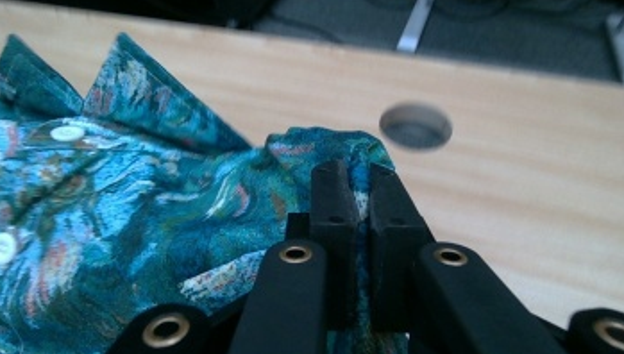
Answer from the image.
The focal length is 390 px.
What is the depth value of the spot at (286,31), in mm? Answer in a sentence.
The depth of the spot at (286,31) is 1573 millimeters.
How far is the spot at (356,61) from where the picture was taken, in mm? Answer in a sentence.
The z-distance from the camera to the spot at (356,61) is 325 millimeters.
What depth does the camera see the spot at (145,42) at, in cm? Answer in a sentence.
From the lens, the spot at (145,42) is about 36.2 centimeters away.
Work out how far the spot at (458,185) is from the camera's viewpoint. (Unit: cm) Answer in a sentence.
The spot at (458,185) has a depth from the camera of 23.6 centimeters.
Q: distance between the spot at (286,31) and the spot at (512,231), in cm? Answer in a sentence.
distance from the spot at (286,31) to the spot at (512,231) is roughly 151.3 centimeters
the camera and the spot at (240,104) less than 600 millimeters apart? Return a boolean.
true
